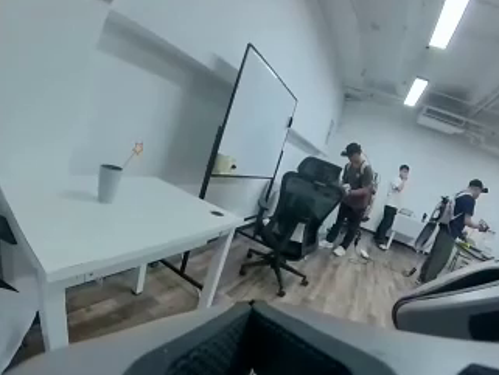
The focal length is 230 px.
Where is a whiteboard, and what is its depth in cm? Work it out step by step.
Pixel: (261, 108)
Edges: (240, 176), (273, 71)
Span in the image = √((273 − 240)² + (176 − 71)²) = 110 px
Physical span ≈ 87.0 cm
Distance = focal length × physical span / span in the image = 230 × 87.0 / 110 = 181.9 cm
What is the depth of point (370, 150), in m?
4.800
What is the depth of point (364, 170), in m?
2.658
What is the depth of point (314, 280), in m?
2.200
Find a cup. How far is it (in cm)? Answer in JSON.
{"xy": [109, 175], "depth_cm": 69.5}
